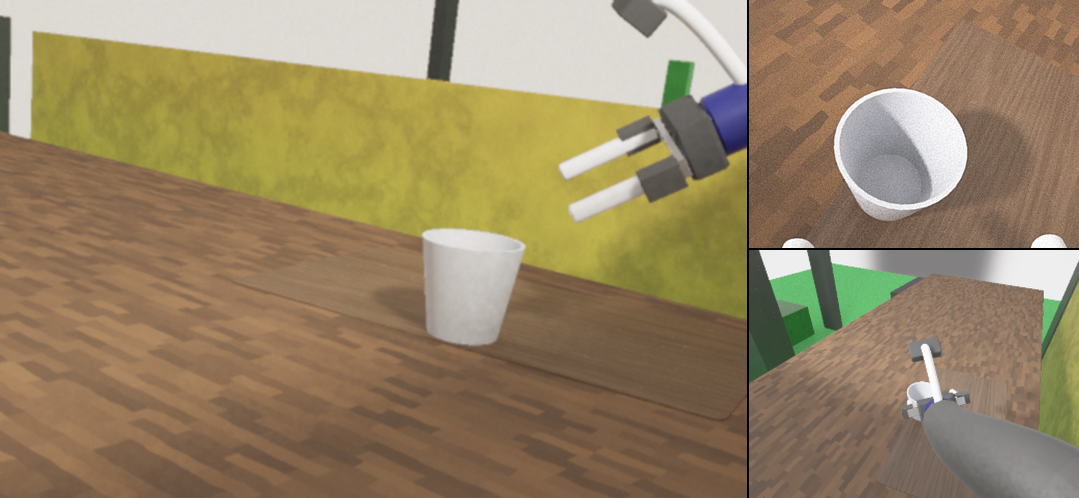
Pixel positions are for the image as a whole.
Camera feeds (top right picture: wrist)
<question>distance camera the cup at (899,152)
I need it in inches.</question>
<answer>11.4 in</answer>
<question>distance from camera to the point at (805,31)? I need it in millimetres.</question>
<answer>356 mm</answer>
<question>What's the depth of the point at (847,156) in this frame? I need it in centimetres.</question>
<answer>23.2 cm</answer>
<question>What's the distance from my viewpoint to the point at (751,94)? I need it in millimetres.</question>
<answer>306 mm</answer>
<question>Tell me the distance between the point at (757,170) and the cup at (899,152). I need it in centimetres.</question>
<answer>12.0 cm</answer>
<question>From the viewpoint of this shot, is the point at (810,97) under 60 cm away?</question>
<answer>yes</answer>
